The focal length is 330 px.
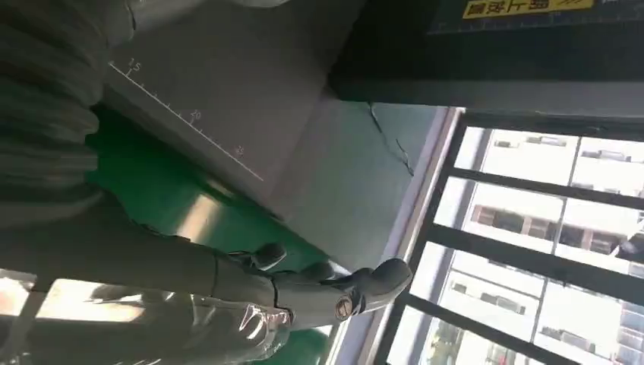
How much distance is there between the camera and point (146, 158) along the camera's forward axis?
198mm

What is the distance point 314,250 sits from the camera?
37.1 cm

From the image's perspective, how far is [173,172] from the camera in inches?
8.41

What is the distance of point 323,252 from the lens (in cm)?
38.8
